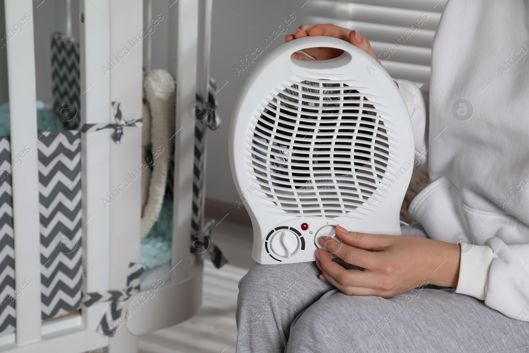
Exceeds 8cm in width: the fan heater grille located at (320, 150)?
yes
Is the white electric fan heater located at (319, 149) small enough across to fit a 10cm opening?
no
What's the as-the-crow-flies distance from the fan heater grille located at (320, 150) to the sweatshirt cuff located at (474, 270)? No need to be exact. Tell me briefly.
Just about 23cm.
